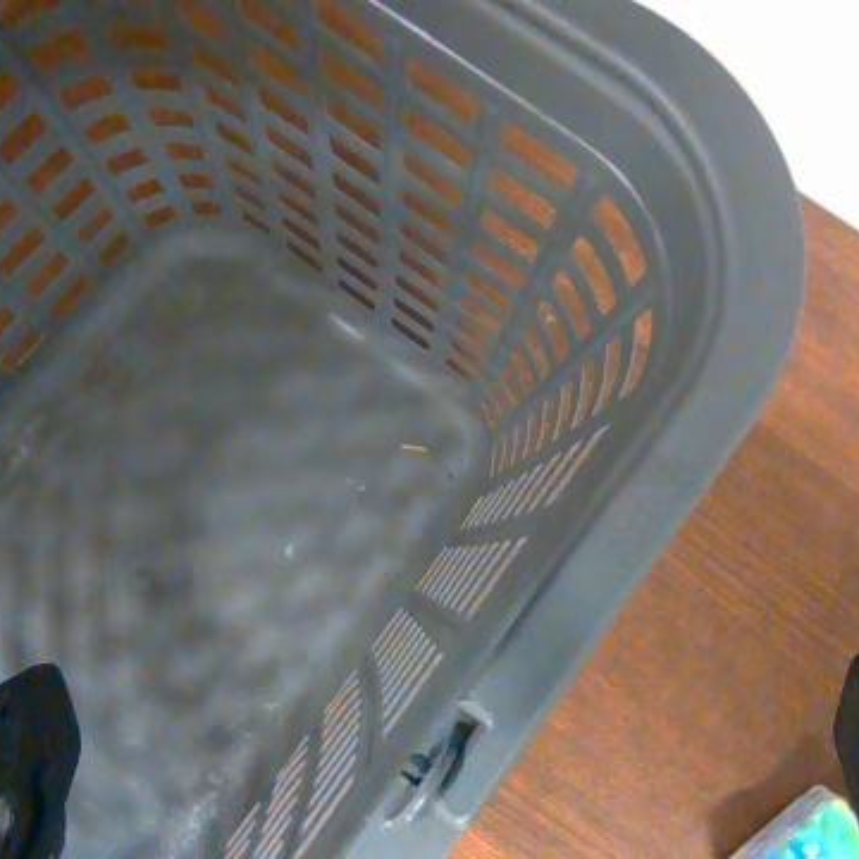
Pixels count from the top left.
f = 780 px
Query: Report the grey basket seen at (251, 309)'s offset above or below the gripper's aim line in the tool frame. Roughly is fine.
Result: The gripper should go 0.06 metres down.
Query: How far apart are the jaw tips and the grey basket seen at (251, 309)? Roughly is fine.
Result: About 0.37 metres straight-line.
